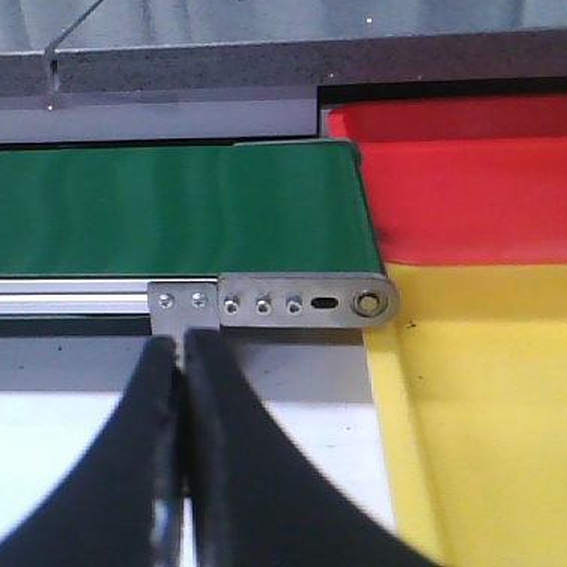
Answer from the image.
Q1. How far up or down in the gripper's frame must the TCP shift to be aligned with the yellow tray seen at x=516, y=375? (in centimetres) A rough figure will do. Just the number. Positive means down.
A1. 14

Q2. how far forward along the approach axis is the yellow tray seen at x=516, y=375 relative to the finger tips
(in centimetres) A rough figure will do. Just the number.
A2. 21

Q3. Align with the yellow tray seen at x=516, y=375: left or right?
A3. right

